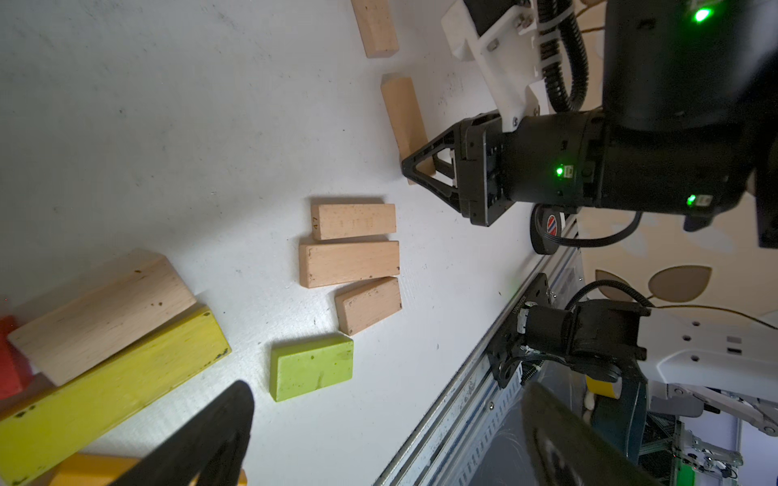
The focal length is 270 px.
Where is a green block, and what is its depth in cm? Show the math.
Position in the image: (311, 367)
Opposite edges: (270, 376), (352, 359)
Apparent size = √((352 − 270)² + (376 − 359)²) = 84 px
True size ≈ 6.0 cm
Distance from the camera = focal length × true size / apparent size = 270 × 6.0 / 84 = 19.3 cm
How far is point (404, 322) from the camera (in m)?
0.270
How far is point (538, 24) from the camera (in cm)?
15.6
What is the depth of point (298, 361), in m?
0.187
